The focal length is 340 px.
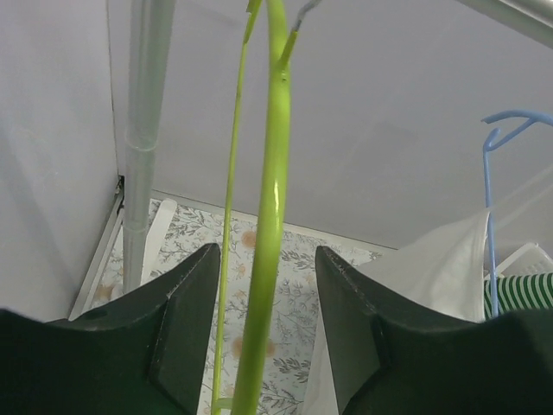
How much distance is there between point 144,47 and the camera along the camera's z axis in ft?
0.556

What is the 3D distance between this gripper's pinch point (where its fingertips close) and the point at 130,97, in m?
0.129

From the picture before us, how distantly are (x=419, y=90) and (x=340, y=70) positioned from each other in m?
0.115

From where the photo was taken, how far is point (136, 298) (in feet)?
0.278

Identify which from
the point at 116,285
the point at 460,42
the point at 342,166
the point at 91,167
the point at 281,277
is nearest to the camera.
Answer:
the point at 460,42

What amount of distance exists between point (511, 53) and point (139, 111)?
45.2cm

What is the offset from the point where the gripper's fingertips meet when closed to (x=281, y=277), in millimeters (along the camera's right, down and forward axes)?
(23, 110, 498)

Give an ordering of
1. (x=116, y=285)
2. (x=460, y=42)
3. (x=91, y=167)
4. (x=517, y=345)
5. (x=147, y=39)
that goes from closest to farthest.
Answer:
(x=517, y=345) → (x=147, y=39) → (x=460, y=42) → (x=91, y=167) → (x=116, y=285)

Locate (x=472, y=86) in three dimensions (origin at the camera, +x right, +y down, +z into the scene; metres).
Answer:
(0.274, -0.167, 0.454)

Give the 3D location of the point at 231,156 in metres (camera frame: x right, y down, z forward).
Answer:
(-0.065, -0.091, 0.570)

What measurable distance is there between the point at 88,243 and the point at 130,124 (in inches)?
16.04

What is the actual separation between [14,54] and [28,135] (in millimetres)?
71

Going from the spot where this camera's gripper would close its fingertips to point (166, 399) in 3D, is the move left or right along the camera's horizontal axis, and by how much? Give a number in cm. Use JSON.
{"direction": "left", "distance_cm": 2.2}

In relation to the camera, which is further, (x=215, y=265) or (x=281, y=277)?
(x=281, y=277)

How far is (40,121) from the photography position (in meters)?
0.306

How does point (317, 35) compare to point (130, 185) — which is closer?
point (130, 185)

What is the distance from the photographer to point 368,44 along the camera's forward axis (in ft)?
1.366

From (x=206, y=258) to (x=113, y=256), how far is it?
511 mm

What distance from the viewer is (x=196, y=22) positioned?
40.4 cm

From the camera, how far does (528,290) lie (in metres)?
0.446

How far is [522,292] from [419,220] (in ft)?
0.907

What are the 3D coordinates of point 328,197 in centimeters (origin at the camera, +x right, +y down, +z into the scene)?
(11.5, -2.6, 66.4)

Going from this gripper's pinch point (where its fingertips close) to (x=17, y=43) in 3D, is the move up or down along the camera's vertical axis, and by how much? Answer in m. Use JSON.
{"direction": "up", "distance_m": 0.141}

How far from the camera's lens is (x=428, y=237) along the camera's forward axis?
404mm

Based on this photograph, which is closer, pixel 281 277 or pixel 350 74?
pixel 350 74

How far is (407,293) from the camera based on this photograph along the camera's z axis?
14.45 inches

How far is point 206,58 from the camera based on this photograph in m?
0.440
